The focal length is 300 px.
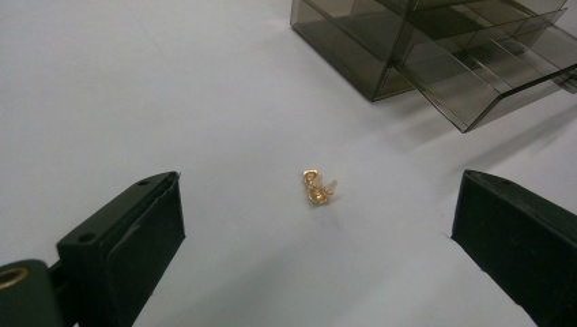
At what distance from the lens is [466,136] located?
229 millimetres

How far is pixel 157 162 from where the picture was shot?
0.574ft

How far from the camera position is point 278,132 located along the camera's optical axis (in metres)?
0.204

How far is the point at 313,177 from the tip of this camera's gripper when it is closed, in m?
0.070

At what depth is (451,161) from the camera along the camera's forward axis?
21.0 centimetres

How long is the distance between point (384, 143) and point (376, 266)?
0.092m

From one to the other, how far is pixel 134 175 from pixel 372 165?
0.147 metres

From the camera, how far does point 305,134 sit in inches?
8.15

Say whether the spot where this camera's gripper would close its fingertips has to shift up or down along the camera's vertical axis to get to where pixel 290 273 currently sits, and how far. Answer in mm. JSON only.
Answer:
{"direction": "down", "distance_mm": 46}

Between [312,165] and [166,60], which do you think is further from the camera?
[166,60]

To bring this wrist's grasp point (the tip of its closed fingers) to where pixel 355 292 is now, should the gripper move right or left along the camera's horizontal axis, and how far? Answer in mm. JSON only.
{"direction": "right", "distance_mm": 23}

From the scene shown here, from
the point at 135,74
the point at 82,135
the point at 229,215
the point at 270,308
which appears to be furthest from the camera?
the point at 135,74

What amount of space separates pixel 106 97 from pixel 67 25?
0.108 meters

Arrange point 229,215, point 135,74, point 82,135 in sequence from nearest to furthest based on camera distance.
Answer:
point 229,215, point 82,135, point 135,74

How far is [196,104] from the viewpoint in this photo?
211 mm

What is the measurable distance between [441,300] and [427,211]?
0.052m

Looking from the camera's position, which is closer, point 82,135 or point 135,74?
point 82,135

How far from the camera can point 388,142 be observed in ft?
0.699

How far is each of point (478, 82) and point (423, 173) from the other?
0.212 feet

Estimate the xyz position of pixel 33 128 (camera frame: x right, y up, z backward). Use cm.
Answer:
(-15.6, 2.1, -17.9)

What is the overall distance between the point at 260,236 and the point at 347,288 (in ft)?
0.165

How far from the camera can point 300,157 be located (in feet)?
0.634

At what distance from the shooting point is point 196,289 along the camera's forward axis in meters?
0.135

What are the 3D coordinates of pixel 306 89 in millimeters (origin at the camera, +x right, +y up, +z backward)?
(15, 60, -239)

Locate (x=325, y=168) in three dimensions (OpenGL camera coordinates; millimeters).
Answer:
(24, -3, -190)

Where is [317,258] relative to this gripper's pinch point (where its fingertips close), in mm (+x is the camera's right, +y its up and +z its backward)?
(5, -41, -38)

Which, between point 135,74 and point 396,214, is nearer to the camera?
point 396,214
